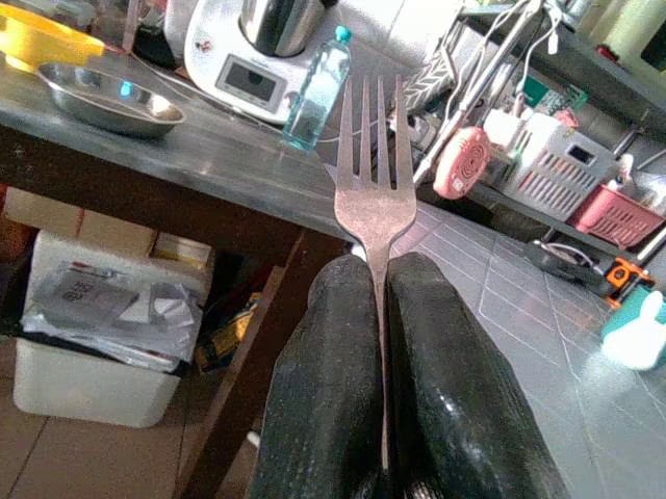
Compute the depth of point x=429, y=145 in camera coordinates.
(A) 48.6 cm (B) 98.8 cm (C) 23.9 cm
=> B
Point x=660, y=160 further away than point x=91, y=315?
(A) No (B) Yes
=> B
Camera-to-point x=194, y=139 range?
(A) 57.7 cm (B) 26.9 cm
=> A
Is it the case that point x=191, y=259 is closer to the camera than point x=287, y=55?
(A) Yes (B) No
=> B
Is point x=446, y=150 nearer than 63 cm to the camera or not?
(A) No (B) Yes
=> A
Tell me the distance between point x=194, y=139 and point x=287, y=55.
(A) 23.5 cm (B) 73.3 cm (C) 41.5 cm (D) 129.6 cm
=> C
